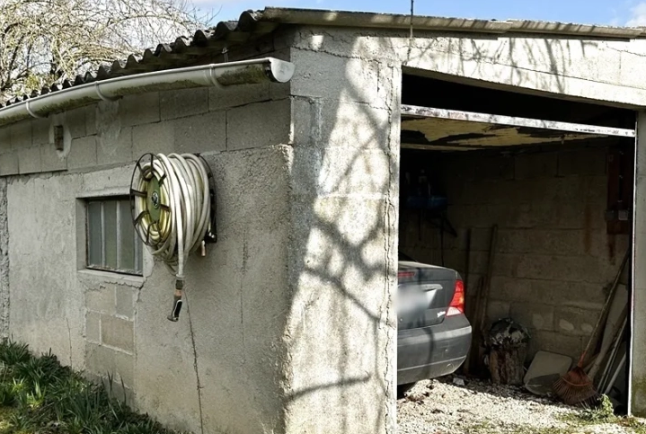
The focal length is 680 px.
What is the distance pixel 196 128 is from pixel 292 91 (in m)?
1.03

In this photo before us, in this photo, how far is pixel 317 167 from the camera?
12.3ft

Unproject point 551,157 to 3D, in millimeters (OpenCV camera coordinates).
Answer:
(2290, -593, 7167)

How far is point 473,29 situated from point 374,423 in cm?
249

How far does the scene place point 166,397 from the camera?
4730mm

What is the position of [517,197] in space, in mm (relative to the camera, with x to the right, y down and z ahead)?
(2045, -203, 7480)

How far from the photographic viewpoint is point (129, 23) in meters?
12.7

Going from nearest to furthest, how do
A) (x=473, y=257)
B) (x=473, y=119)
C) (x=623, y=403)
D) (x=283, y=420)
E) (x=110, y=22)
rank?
(x=283, y=420), (x=473, y=119), (x=623, y=403), (x=473, y=257), (x=110, y=22)

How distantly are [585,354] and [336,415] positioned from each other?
3746 mm

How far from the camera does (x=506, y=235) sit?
7599 mm

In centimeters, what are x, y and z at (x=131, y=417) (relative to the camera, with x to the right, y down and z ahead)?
(-145, 152, 502)

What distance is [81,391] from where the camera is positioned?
5.37m

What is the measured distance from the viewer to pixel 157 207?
4130 millimetres

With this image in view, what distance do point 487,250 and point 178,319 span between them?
4287mm

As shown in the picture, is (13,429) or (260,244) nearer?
(260,244)

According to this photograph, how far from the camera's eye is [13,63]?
41.4 feet

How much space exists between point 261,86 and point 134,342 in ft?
7.65

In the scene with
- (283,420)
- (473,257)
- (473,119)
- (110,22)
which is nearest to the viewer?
(283,420)

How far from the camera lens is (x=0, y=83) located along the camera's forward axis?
1256 cm

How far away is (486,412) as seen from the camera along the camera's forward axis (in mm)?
6251

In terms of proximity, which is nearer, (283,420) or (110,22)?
(283,420)

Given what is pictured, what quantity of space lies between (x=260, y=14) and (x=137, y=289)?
239 centimetres
